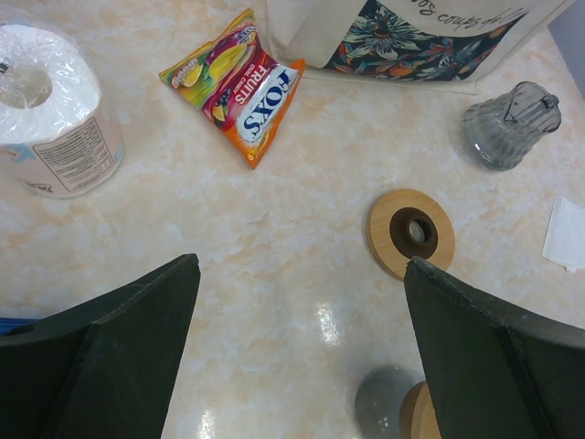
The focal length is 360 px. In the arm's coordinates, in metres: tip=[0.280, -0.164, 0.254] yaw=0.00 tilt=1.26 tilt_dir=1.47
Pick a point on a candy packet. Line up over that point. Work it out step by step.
Candy packet: at (228, 78)
Going straight down, the gripper lands at: (233, 321)
Gap right in the picture ≈ -0.030 m
Gap up in the picture ≈ 0.248 m
Picture right, in the arm's axes = (cos(yaw), sin(yaw)) = (cos(0.00), sin(0.00)) = (1.000, 0.000)
Picture up, in the arm's axes = (-sin(yaw), cos(yaw)) = (0.000, 1.000)
Move = gap right × picture right + gap up × picture up = -0.030 × (1.000, 0.000) + 0.248 × (0.000, 1.000) = (-0.030, 0.248) m
Target = tip + move = (0.280, -0.164) + (-0.030, 0.248) = (0.250, 0.084) m
Length of the move = √((-0.030)² + 0.248²) = 0.250 m
Lined up before moving (within 0.02 m)? 0.250 ≥ 0.02, so no
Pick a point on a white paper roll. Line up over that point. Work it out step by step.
White paper roll: at (61, 145)
Going straight down, the gripper lands at: (233, 321)
Gap right in the picture ≈ -0.153 m
Gap up in the picture ≈ 0.118 m
Picture right, in the arm's axes = (cos(yaw), sin(yaw)) = (cos(0.00), sin(0.00)) = (1.000, 0.000)
Picture up, in the arm's axes = (-sin(yaw), cos(yaw)) = (0.000, 1.000)
Move = gap right × picture right + gap up × picture up = -0.153 × (1.000, 0.000) + 0.118 × (0.000, 1.000) = (-0.153, 0.118) m
Target = tip + move = (0.280, -0.164) + (-0.153, 0.118) = (0.127, -0.046) m
Length of the move = √((-0.153)² + 0.118²) = 0.193 m
Lined up before moving (within 0.02 m)? 0.193 ≥ 0.02, so no
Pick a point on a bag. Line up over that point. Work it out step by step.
Bag: at (441, 43)
Going straight down, the gripper lands at: (233, 321)
Gap right in the picture ≈ 0.192 m
Gap up in the picture ≈ 0.289 m
Picture right, in the arm's axes = (cos(yaw), sin(yaw)) = (cos(0.00), sin(0.00)) = (1.000, 0.000)
Picture up, in the arm's axes = (-sin(yaw), cos(yaw)) = (0.000, 1.000)
Move = gap right × picture right + gap up × picture up = 0.192 × (1.000, 0.000) + 0.289 × (0.000, 1.000) = (0.192, 0.289) m
Target = tip + move = (0.280, -0.164) + (0.192, 0.289) = (0.472, 0.125) m
Length of the move = √(0.192² + 0.289²) = 0.347 m
Lined up before moving (within 0.02 m)? 0.347 ≥ 0.02, so no
